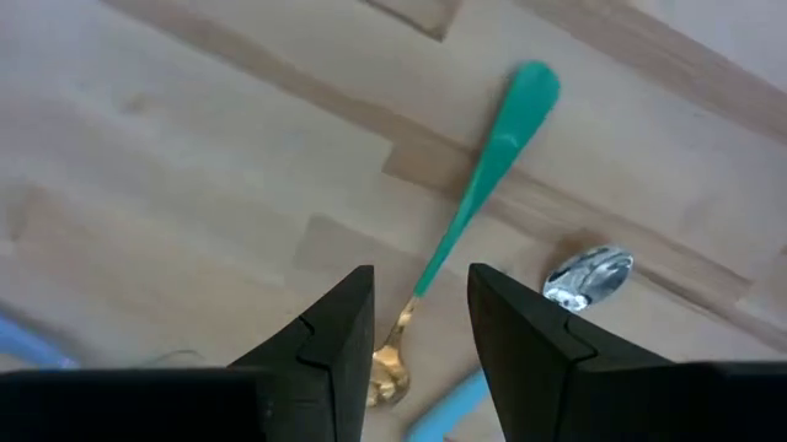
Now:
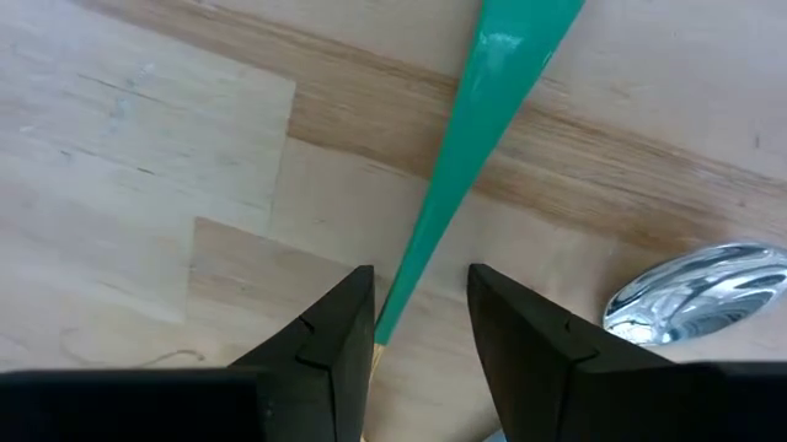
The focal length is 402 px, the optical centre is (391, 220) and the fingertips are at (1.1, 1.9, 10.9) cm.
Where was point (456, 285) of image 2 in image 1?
[461, 267]
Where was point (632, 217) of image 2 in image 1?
[561, 234]
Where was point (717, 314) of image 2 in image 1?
[601, 284]
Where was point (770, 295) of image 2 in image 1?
[625, 273]
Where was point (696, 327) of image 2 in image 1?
[595, 292]
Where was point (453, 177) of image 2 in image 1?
[469, 201]
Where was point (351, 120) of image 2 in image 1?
[418, 166]
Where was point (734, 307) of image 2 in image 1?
[609, 280]
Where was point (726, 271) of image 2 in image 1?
[601, 259]
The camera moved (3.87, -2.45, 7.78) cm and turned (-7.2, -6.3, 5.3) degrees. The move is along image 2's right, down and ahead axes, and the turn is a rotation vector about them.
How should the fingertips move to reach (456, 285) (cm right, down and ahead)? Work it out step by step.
In image 1: (461, 267)
Lens distortion: small
Without the rotation = (461, 267) rotated by (7.2, 6.3, -5.3) degrees = (509, 208)
Disparity in y = 208 - 285 = -77 px
Pixels from centre = 208 - 220 = -12 px
Depth = (focal length * move down - pixels from centre * move ahead) / disparity = (402 * (-2.45) - (-12) * 7.78) / (-77) = (-984.9 - (-93.36)) / (-77) = -891.54 / (-77) = 11.6 cm
Right of the camera = (x - centre x) * depth / focal length = (456 - 391) * 11.6 / 402 = 1.9 cm
Down from the camera = (y - centre y) * depth / focal length = (285 - 220) * 11.6 / 402 = 1.9 cm
From the fingertips = (right, down, depth) - fingertips = (1.9, 1.9, 11.6) - (1.1, 1.9, 10.9) = (0.8, 0.0, 0.7) cm
Is that point where the fingertips would close? maybe
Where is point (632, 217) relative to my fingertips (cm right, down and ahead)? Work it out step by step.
In image 1: (561, 234)
Lens distortion: small
Without the rotation = (561, 234) rotated by (7.2, 6.3, -5.3) degrees = (615, 164)
Disparity in y = 164 - 217 = -53 px
Pixels from centre = 164 - 220 = -56 px
Depth = (focal length * move down - pixels from centre * move ahead) / disparity = (402 * (-2.45) - (-56) * 7.78) / (-53) = (-984.9 - (-435.68)) / (-53) = -549.22 / (-53) = 10.4 cm
Right of the camera = (x - centre x) * depth / focal length = (632 - 391) * 10.4 / 402 = 6.2 cm
Down from the camera = (y - centre y) * depth / focal length = (217 - 220) * 10.4 / 402 = -0.1 cm
From the fingertips = (right, down, depth) - fingertips = (6.2, -0.1, 10.4) - (1.1, 1.9, 10.9) = (5.1, -2.0, -0.5) cm
Is that point where the fingertips would close? no
